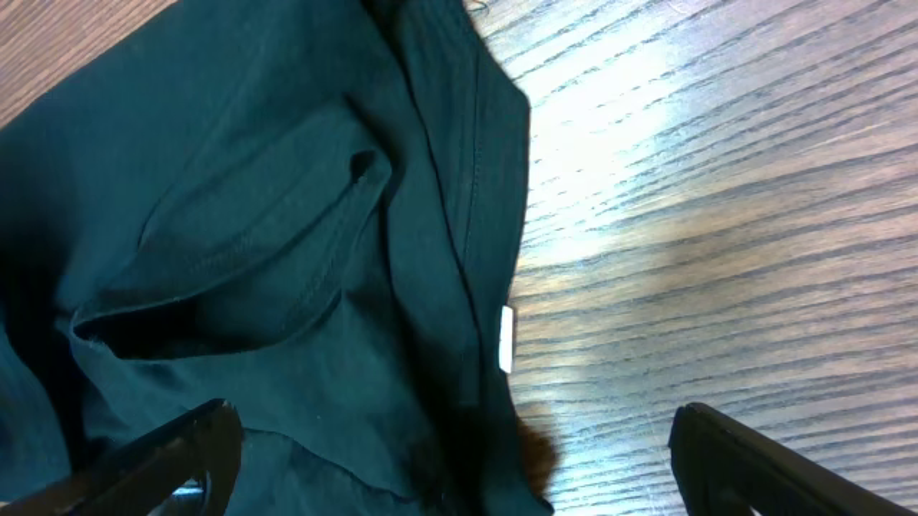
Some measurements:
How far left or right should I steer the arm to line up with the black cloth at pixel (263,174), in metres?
Roughly 0.083 m left.
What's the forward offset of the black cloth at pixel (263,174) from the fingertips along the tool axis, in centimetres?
Something like 12.4 cm.
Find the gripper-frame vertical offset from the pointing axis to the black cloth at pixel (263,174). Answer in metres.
Shift 0.020 m up.
